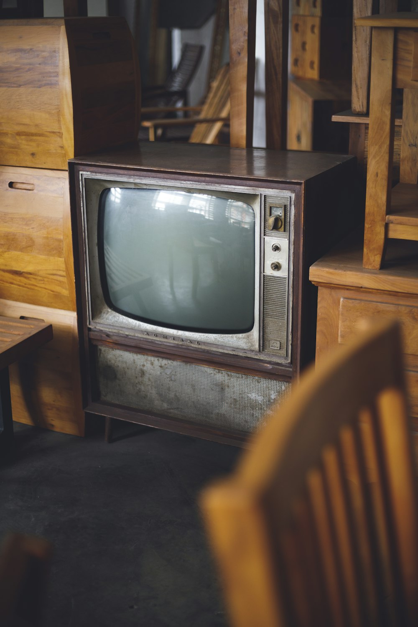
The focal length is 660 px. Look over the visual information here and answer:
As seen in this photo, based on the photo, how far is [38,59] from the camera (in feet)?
6.46

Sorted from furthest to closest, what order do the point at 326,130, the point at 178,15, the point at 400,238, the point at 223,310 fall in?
the point at 178,15 → the point at 326,130 → the point at 223,310 → the point at 400,238

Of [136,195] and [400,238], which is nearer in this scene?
[400,238]

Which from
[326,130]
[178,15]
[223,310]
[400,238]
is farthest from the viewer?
[178,15]

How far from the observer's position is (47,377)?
2.30m

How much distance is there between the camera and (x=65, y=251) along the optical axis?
6.89 ft

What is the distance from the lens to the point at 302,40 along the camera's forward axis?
371cm

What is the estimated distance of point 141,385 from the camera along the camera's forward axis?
2.13 meters

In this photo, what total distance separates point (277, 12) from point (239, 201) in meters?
0.77

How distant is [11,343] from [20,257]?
35 centimetres

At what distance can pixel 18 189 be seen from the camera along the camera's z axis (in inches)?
85.1

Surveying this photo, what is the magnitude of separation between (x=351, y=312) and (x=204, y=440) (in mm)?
855

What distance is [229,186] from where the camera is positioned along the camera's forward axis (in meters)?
1.74

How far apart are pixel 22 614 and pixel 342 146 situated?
348 centimetres

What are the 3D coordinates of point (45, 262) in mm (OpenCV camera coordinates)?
(-534, -166, 2160)

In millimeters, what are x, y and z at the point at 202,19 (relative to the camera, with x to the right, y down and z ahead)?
(-69, -3133, 7043)

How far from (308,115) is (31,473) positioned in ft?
7.30

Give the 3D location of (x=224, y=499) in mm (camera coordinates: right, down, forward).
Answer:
(10, 121, 433)

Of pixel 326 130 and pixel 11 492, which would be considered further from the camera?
pixel 326 130

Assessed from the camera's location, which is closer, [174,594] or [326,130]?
[174,594]

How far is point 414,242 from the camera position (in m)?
1.91

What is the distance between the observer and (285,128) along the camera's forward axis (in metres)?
2.36

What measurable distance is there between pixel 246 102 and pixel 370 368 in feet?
5.48
